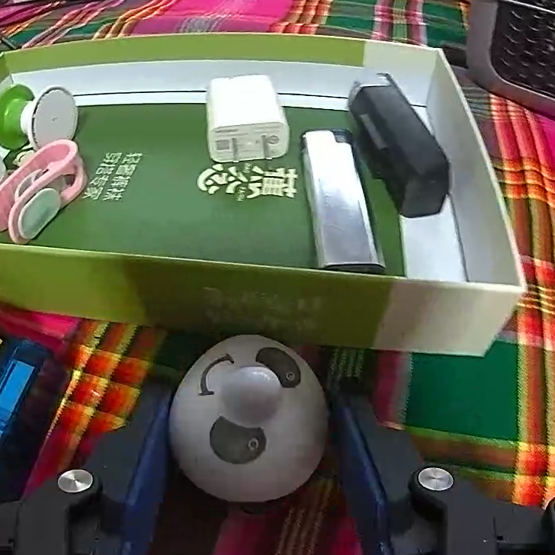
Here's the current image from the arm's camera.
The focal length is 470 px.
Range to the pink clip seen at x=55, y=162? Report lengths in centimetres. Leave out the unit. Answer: 18.4
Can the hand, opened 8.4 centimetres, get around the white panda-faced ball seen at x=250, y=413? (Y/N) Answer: Y
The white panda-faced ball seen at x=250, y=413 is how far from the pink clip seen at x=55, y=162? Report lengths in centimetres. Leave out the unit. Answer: 14.1
